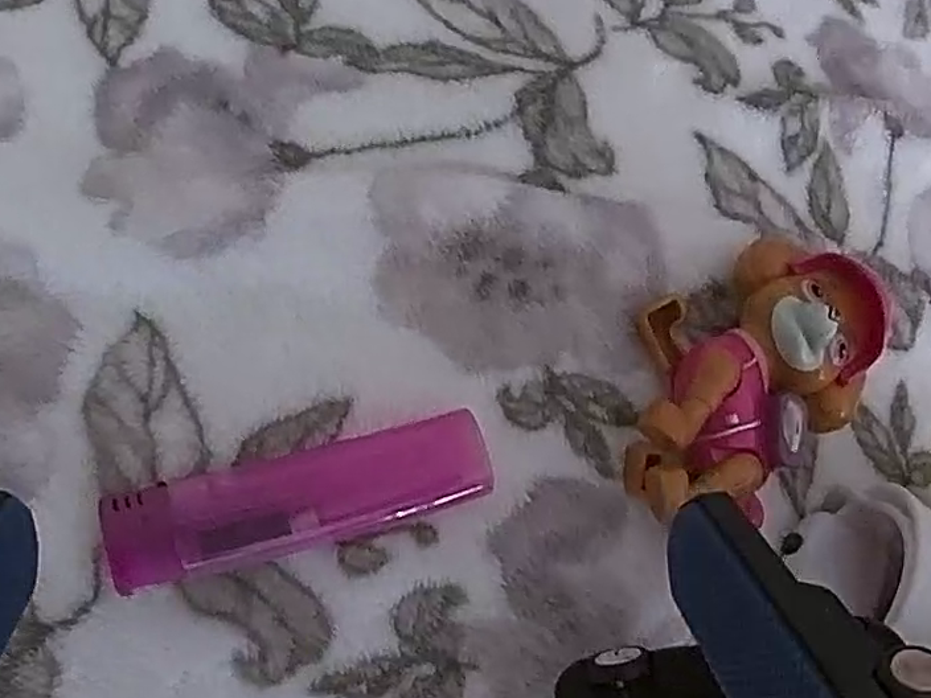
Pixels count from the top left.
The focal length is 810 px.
Question: If you cropped rows off the bottom of the photo one at a time, which of the pup figurine at <762, 386> or the pink lighter at <299, 518> would disappear first?
Answer: the pink lighter

Question: After a left-right flip of the image, is the pup figurine at <762, 386> to the left or right of the pink lighter at <299, 518>?
Answer: left

Question: If the arm slides the pup figurine at <762, 386> to the left in the image, does that move it away from or toward the pink lighter at <299, 518>?
Answer: toward

